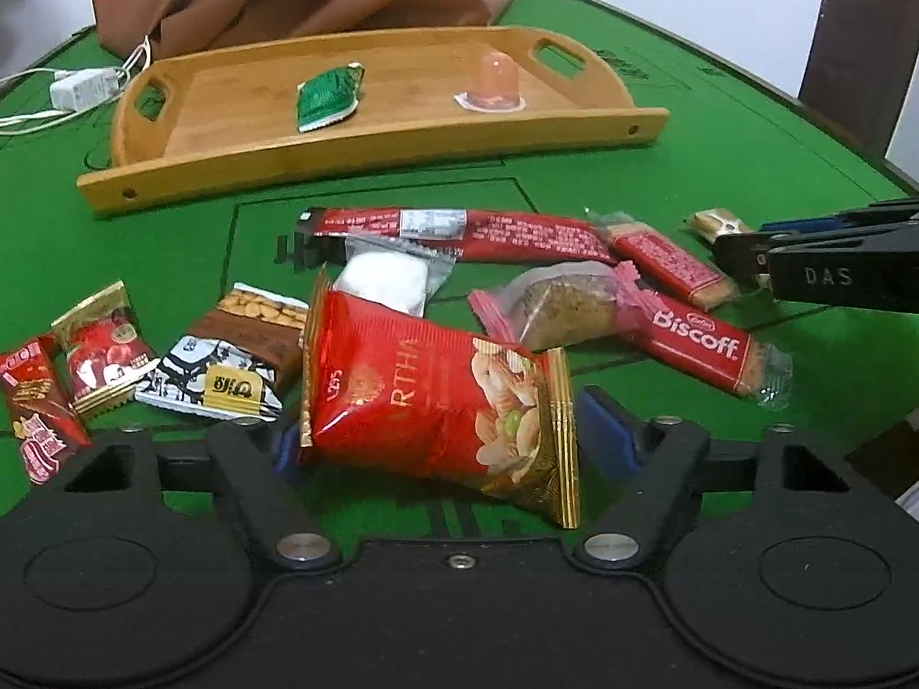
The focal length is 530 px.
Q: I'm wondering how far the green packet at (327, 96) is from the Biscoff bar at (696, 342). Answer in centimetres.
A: About 26.2 centimetres, straight-line.
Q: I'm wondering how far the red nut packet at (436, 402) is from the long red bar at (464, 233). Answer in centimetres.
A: About 11.7 centimetres, straight-line.
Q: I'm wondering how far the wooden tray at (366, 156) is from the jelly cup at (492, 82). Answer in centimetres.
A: About 11.9 centimetres, straight-line.
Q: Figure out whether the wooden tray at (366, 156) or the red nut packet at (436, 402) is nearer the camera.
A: Pretty sure it's the red nut packet.
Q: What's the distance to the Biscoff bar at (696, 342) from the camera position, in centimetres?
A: About 19.0 centimetres.
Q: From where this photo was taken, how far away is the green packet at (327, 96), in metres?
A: It's about 0.320 metres away.
